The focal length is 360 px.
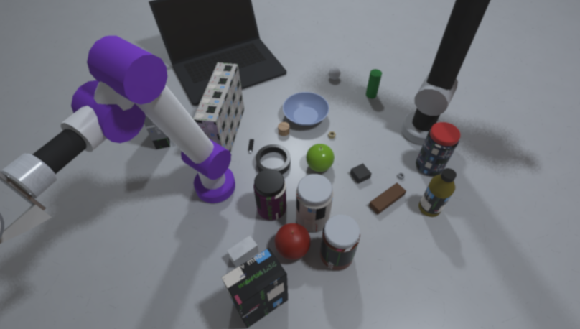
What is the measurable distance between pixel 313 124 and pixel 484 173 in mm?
484

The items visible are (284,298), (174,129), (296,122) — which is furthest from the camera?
(296,122)

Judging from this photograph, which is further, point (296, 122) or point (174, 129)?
point (296, 122)

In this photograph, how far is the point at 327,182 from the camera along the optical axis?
0.79 meters

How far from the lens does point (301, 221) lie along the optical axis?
0.84 m

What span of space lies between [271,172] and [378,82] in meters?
0.50

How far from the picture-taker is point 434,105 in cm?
91.4

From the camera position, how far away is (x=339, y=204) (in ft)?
2.98

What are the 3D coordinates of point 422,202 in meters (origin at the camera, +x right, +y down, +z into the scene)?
(0.324, 0.092, 0.873)

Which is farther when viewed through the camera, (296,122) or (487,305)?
(296,122)

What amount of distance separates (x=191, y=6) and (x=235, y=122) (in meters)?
0.47

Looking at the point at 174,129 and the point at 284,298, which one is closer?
the point at 174,129

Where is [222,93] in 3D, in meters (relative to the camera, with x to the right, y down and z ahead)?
(-0.171, -0.182, 0.915)

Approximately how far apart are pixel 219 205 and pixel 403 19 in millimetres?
1057

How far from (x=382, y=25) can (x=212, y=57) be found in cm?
67.1

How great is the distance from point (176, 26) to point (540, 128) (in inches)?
46.50

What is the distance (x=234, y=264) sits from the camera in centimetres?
81.0

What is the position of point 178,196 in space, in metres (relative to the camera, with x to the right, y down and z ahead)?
(-0.289, 0.083, 0.927)

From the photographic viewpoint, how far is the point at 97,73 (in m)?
0.54

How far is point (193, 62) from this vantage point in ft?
4.10

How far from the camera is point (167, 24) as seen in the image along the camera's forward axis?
1.18 metres

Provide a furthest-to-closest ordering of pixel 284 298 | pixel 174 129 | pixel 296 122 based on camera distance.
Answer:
pixel 296 122
pixel 284 298
pixel 174 129

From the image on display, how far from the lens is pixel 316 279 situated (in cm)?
79.0
